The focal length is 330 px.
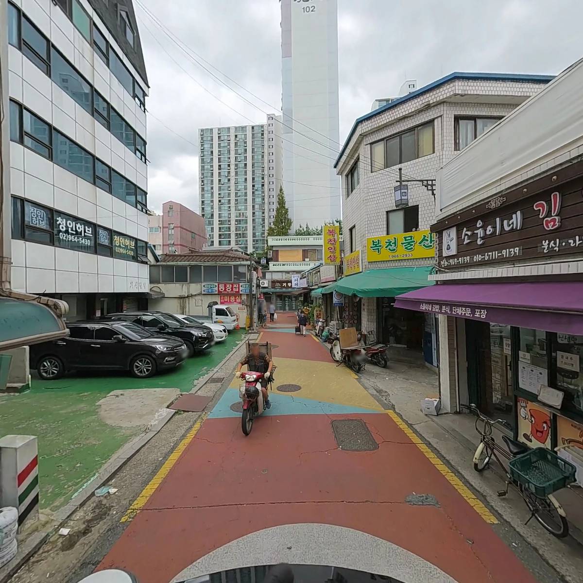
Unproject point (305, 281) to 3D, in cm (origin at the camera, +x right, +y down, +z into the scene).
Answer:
(136, -98, 3212)

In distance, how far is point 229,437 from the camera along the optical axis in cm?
544

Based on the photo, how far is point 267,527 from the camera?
10.7 ft

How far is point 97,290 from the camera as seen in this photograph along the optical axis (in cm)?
1395

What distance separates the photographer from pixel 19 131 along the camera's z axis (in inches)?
382

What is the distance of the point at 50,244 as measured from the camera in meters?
11.1

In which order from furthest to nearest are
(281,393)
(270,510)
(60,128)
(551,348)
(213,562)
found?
(60,128)
(281,393)
(551,348)
(270,510)
(213,562)

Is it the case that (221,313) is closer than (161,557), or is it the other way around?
(161,557)

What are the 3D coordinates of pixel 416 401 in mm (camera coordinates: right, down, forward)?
(2792, 2445, 7285)

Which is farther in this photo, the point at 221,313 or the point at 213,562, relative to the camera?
the point at 221,313

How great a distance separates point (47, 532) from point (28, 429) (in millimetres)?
3527

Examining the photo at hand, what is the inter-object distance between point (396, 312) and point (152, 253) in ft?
56.9

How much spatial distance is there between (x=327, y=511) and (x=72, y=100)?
15456 mm

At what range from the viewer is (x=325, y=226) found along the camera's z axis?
17.7 m

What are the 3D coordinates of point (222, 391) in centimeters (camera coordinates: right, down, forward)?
(-175, 253, 827)

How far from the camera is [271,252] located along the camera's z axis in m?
48.1

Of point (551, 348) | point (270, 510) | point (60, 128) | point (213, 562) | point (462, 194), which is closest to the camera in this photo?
point (213, 562)

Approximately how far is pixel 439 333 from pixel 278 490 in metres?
4.45

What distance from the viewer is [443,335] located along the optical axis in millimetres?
6457

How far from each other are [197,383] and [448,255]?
22.9 ft

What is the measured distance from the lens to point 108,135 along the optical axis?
48.6ft

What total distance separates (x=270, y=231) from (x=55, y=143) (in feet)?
139
